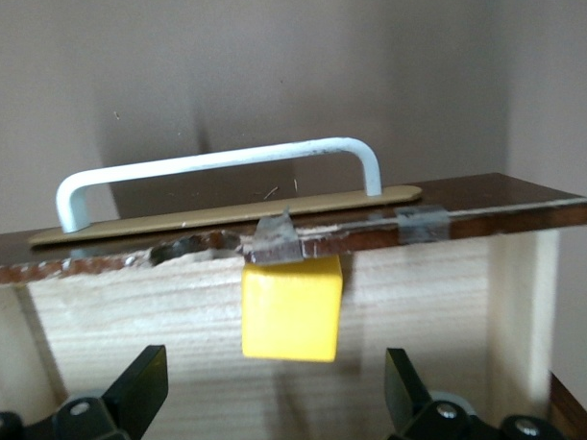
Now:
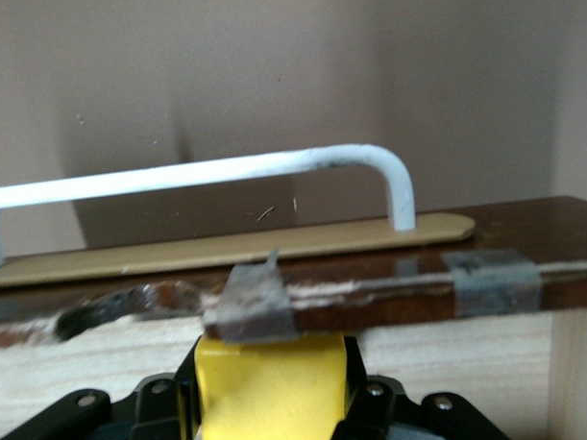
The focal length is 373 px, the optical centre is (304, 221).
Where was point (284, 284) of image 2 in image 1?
[294, 227]
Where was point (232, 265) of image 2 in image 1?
[258, 219]
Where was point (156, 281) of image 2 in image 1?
[207, 230]
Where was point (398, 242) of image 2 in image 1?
[368, 203]
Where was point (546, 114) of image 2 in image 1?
[499, 108]
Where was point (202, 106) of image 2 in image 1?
[218, 103]
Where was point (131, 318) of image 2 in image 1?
[189, 256]
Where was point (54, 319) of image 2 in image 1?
[148, 251]
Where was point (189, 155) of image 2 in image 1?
[208, 144]
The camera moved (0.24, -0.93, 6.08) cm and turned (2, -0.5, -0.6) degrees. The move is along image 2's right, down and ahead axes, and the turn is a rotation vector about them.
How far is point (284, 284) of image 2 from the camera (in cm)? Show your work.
Same point in image 1: (294, 227)
Lens distortion: small
Without the rotation = (294, 227) rotated by (-2, 0.5, 0.6) degrees = (297, 240)
Disparity in y = 240 − 284 = -44 px
Pixels from centre = 240 − 221 = 19 px
Depth = (focal length × move down − pixels from centre × move ahead) ÷ disparity = (373 × (-0.93) − 19 × 6.08) ÷ (-44) = (-346.89 − 115.52) ÷ (-44) = -462.41 ÷ (-44) = 10.5 cm
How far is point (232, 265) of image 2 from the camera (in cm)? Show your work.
Same point in image 1: (258, 219)
Lens distortion: small
Without the rotation = (258, 219) rotated by (-2, 0.5, 0.6) degrees = (261, 232)
Disparity in y = 232 − 265 = -33 px
Pixels from centre = 232 − 221 = 11 px
Depth = (focal length × move down − pixels from centre × move ahead) ÷ disparity = (373 × (-0.93) − 11 × 6.08) ÷ (-33) = (-346.89 − 66.88) ÷ (-33) = -413.77 ÷ (-33) = 12.5 cm
